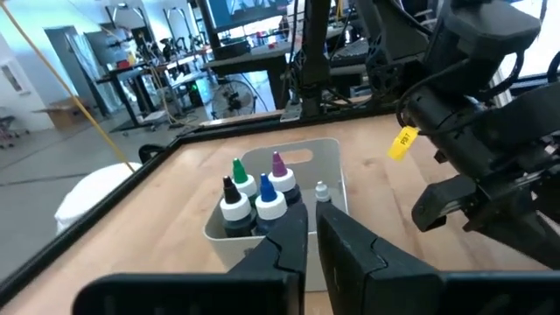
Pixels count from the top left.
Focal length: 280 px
Tell me by how much the point at [222, 45] is farther from the camera than the point at [436, 194]. Measure in cm.
Depth difference is 100.7 cm.

Find the depth of the point at [376, 252]. Measure in cm.
Its depth is about 6.6 cm.

What's the camera's distance to the point at [143, 113], in cm?
Looks like 419.9 cm.

Depth order question: does the point at [450, 186] come after the point at [87, 264] going away from the camera?
nope

In this picture, how far from the camera is the point at [446, 28], in cm?
23.6 cm from the camera.

